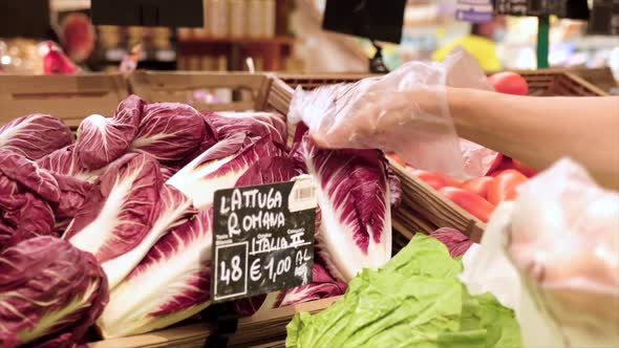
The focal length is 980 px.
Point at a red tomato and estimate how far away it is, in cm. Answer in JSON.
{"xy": [470, 202], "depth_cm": 134.3}
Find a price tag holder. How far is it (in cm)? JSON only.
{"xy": [262, 238], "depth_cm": 99.3}
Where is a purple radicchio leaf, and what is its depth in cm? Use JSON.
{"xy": [349, 205], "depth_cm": 116.5}
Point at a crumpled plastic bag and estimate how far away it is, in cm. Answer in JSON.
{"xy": [398, 114], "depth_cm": 113.2}
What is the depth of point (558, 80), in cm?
180.8
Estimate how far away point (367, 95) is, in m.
1.139
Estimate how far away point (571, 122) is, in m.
1.011
